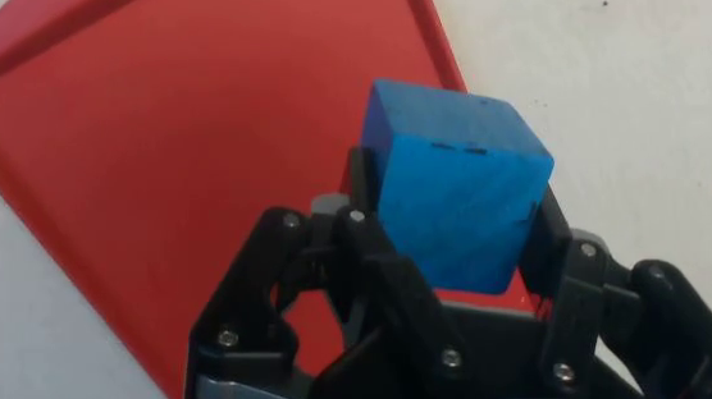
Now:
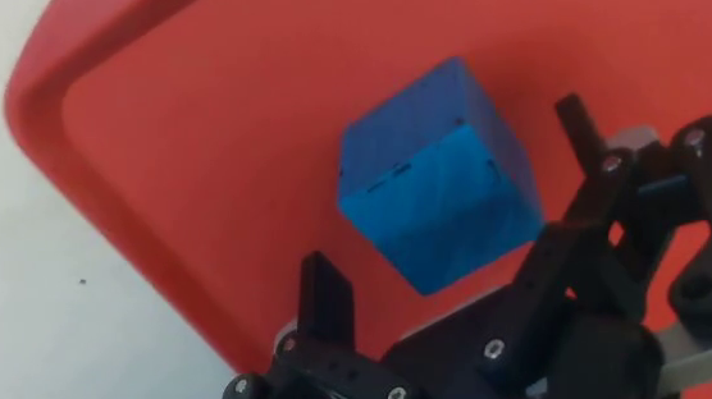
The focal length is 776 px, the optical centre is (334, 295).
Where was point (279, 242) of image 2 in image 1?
[132, 207]
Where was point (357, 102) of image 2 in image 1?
[186, 106]
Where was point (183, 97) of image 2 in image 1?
[68, 98]
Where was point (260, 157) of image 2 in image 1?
[120, 143]
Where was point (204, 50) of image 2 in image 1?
[84, 66]
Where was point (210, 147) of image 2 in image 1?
[85, 134]
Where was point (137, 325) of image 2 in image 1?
[17, 279]
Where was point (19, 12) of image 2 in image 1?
out of view
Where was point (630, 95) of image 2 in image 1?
[352, 108]
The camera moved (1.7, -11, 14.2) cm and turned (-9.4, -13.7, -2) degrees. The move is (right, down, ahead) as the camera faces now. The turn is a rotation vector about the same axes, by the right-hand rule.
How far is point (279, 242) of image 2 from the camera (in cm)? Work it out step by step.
Same point in image 1: (132, 207)
Lens distortion: small
With the camera's turn undone = (132, 207) rotated by (9.4, 13.7, 2) degrees = (324, 75)
Shift in y = 75 - 242 = -167 px
Pixels from centre = 75 - 295 = -220 px
Depth = (focal length · move down - pixels from centre · move ahead) / shift = (776 · (-11) - (-220) · 14.2) / (-167) = (-8536 - (-3124)) / (-167) = -5412 / (-167) = 32.4 cm
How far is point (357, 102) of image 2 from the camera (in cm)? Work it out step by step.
Same point in image 1: (186, 106)
Lens distortion: small
With the camera's turn undone = (186, 106) rotated by (9.4, 13.7, 2) degrees = (380, -34)
Shift in y = -34 - 102 = -136 px
Pixels from centre = -34 - 295 = -329 px
Depth = (focal length · move down - pixels from centre · move ahead) / shift = (776 · (-11) - (-329) · 14.2) / (-136) = (-8536 - (-4671.8)) / (-136) = -3864.2 / (-136) = 28.4 cm
